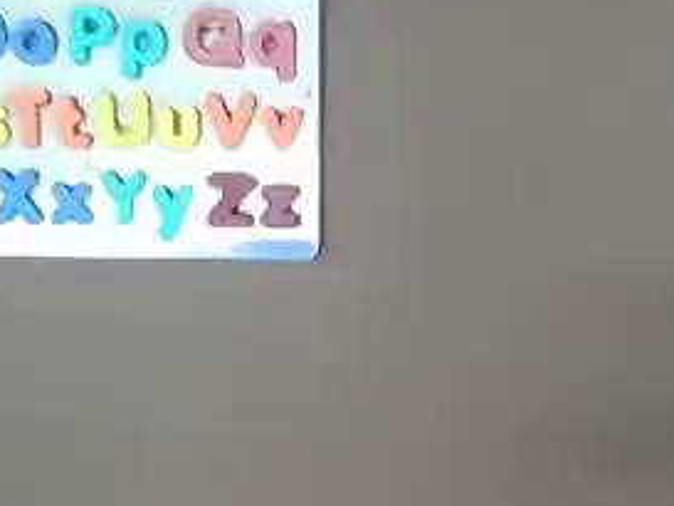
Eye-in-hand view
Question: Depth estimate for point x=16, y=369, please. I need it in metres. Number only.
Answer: 0.607

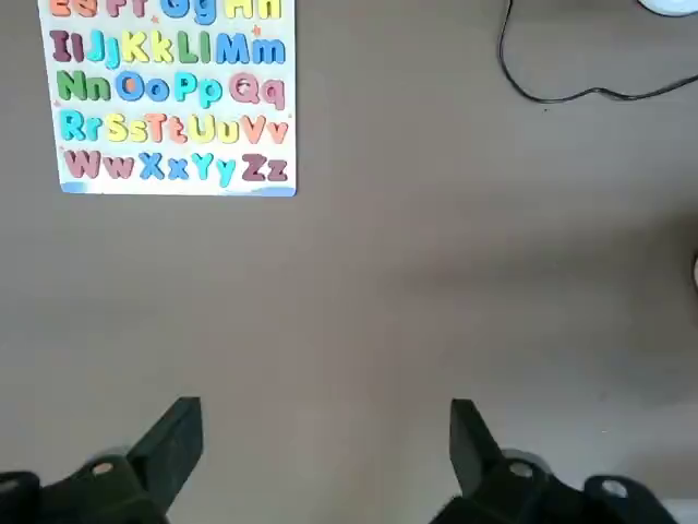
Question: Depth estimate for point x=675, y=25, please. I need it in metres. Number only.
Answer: 0.481

